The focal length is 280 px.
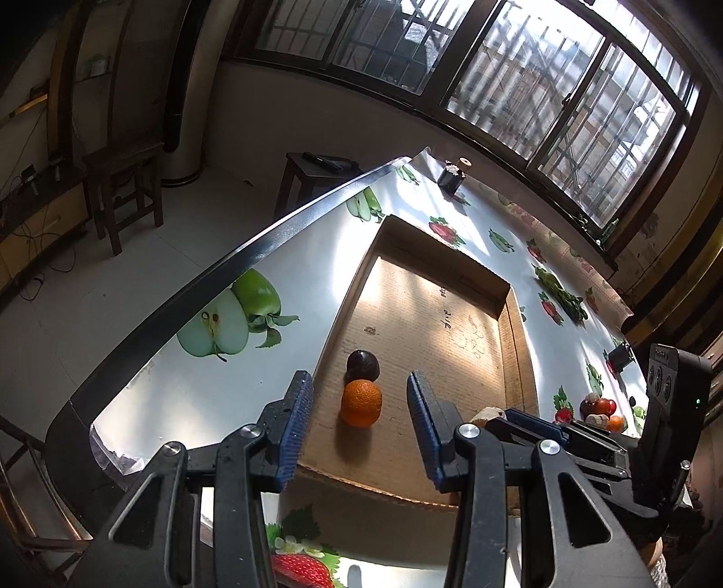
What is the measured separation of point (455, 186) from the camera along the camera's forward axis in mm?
633

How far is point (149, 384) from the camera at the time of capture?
133 millimetres

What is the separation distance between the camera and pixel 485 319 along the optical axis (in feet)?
1.108

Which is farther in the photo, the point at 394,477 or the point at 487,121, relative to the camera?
the point at 487,121

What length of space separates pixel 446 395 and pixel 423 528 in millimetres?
122

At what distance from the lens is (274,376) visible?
0.190m

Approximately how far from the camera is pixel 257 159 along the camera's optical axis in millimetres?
1510

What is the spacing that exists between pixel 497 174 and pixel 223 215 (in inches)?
58.26

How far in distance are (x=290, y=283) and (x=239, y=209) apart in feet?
4.949

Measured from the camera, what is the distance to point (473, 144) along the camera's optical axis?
1.092 meters

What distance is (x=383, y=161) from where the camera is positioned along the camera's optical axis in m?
1.293

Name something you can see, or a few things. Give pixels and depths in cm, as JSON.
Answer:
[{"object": "shallow cardboard tray", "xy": [434, 326], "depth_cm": 28.7}, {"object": "dark plum", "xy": [362, 366], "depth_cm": 20.2}]

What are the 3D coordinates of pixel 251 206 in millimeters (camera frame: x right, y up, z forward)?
(-670, 598, 1533)

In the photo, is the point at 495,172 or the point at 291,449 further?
the point at 495,172

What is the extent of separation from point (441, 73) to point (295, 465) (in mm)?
1618

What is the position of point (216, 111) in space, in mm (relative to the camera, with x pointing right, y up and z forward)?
(-959, 1281, 1329)

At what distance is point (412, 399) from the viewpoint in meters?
0.105

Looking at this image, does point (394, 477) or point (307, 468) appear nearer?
point (307, 468)
